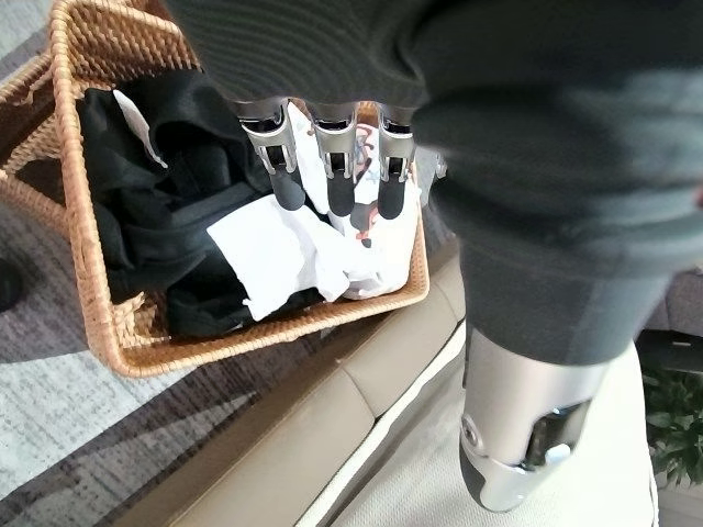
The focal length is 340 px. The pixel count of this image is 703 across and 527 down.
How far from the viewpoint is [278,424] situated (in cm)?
37.8

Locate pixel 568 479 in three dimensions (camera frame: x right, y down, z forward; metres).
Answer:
(0.222, 0.210, 0.378)

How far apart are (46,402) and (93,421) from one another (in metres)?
0.058

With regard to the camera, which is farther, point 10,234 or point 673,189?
point 10,234

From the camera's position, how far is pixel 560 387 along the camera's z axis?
0.072 m

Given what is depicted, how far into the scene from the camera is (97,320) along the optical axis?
27.1cm

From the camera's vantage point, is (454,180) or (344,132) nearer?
(454,180)

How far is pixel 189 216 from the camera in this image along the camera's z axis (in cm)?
32.6

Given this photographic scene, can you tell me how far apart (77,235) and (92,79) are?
17.5 cm

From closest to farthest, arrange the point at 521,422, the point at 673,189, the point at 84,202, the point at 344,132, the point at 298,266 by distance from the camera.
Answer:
the point at 673,189 < the point at 521,422 < the point at 344,132 < the point at 84,202 < the point at 298,266

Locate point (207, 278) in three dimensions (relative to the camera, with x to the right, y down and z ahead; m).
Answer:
(-0.159, -0.007, 0.354)

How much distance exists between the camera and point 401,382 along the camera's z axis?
0.479m

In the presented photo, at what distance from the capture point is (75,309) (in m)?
0.446

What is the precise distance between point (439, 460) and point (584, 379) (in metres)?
0.354

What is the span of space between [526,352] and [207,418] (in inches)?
22.23

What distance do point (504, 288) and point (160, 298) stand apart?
0.361 m

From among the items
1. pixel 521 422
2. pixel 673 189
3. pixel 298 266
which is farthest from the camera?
pixel 298 266

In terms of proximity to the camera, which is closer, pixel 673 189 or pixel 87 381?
pixel 673 189

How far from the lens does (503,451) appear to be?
86mm

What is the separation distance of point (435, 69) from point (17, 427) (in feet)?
1.899

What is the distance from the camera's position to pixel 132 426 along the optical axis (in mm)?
476

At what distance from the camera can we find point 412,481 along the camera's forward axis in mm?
362

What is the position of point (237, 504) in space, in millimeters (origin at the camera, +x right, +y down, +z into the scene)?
(-118, 208, 331)
